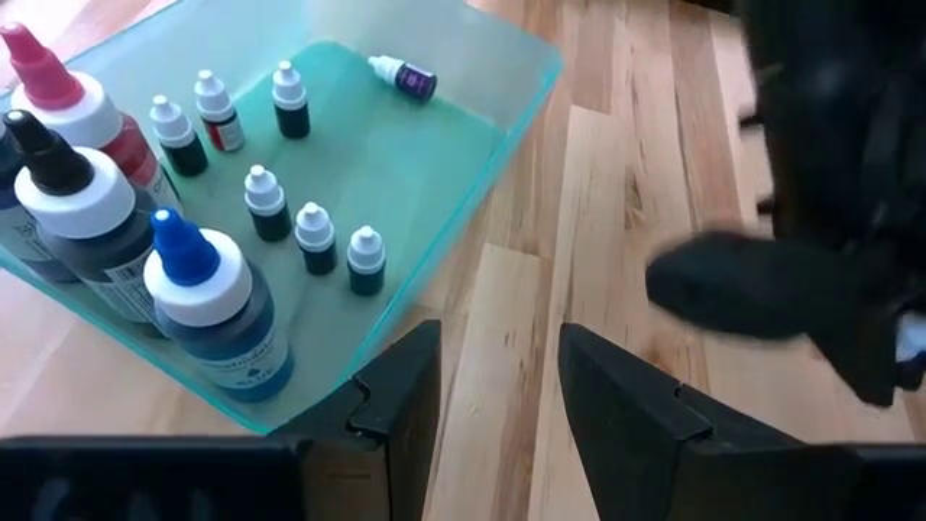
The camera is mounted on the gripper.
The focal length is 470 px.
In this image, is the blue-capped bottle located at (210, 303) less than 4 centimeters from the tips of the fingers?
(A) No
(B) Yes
A
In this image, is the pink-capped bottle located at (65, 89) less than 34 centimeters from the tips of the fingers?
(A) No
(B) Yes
B
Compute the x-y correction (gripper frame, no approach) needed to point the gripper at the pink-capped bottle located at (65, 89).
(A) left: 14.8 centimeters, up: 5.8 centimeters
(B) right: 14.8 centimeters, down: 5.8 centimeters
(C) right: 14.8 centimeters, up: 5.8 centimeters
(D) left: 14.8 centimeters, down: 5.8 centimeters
A
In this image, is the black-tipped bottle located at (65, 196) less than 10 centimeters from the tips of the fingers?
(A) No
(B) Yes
A
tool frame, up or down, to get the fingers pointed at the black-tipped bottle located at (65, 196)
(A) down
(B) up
B
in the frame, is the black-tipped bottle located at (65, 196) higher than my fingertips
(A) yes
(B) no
A
